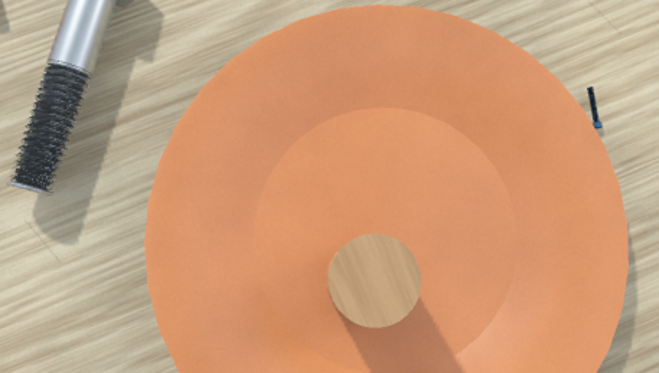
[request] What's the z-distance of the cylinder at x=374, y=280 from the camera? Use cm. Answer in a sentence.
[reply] In camera coordinates, the cylinder at x=374, y=280 has a depth of 27.6 cm.
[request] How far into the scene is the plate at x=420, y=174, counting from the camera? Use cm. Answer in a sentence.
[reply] The z-distance from the camera to the plate at x=420, y=174 is 33.4 cm.
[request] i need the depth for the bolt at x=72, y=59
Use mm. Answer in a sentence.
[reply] Along the camera's viewing axis, the bolt at x=72, y=59 is 315 mm out.
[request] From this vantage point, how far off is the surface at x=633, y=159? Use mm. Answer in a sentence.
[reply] In this image, the depth of the surface at x=633, y=159 is roughly 341 mm.
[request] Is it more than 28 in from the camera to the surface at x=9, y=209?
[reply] no
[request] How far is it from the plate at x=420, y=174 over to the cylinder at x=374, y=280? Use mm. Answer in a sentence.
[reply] The direct distance between the plate at x=420, y=174 and the cylinder at x=374, y=280 works out to 74 mm.
